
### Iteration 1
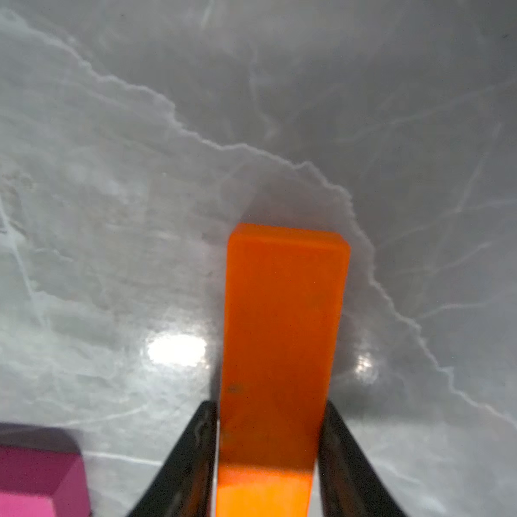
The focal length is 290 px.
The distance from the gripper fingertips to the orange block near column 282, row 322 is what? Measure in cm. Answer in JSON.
{"estimate_cm": 4.1}

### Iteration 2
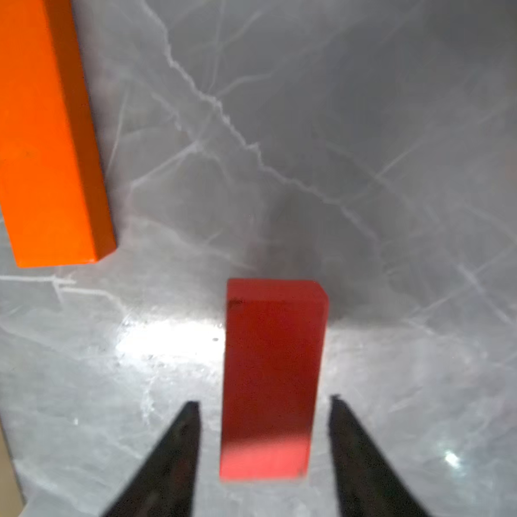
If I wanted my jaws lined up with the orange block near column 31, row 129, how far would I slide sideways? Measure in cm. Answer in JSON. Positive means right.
{"right_cm": -7.0}
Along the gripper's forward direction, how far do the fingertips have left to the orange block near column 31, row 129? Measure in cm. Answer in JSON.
{"estimate_cm": 3.4}
